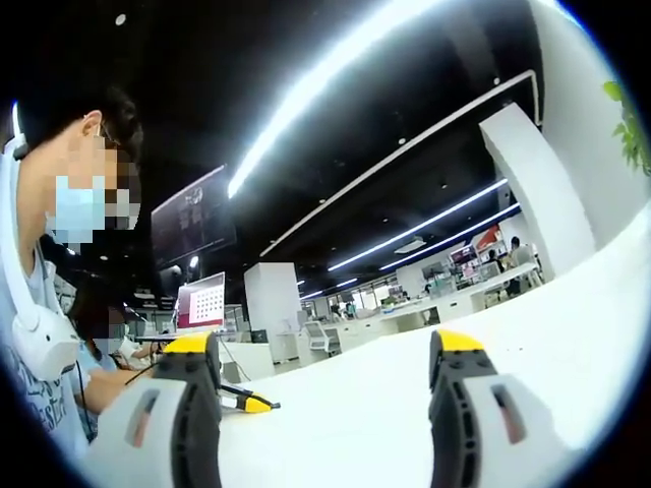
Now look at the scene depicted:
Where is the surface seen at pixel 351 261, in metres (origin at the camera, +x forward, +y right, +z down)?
(5.138, 0.633, 0.461)

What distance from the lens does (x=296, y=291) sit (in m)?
5.225

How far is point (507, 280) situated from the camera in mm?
1459

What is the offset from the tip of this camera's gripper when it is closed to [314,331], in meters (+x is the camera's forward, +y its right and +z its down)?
(3.291, -0.186, 1.459)

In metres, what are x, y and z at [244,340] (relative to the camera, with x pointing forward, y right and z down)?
(4.761, -2.034, 2.466)

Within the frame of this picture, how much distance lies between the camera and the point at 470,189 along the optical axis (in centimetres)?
369.4

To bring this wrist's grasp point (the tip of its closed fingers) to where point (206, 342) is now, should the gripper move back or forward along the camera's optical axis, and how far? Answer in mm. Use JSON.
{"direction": "back", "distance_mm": 52}

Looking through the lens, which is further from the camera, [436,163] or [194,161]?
[436,163]

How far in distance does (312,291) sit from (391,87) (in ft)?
15.441

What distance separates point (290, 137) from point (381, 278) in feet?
12.094

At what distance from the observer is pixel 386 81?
1.684 metres

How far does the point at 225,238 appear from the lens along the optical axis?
0.762m

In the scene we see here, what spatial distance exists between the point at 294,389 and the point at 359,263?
469.8cm

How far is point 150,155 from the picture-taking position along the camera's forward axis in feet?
5.762

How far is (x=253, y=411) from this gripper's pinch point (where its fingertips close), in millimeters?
361

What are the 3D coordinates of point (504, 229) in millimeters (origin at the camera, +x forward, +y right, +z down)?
(4700, 5281, -396)

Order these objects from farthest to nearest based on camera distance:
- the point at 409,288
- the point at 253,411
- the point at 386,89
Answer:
the point at 409,288 > the point at 386,89 > the point at 253,411

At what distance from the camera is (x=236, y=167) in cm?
236.8

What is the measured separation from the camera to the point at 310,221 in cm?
397.7

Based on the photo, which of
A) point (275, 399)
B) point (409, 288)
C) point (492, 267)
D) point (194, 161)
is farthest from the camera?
point (409, 288)

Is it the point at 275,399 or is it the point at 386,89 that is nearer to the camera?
the point at 275,399

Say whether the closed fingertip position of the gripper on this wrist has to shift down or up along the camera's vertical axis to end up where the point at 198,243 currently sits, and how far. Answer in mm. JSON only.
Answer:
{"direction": "up", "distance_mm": 52}

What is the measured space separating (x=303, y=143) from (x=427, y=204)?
2.954 metres

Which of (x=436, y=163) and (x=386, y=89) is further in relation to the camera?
(x=436, y=163)

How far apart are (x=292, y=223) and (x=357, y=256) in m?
1.900

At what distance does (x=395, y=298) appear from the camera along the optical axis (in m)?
4.537

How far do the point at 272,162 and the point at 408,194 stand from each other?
2.456 meters
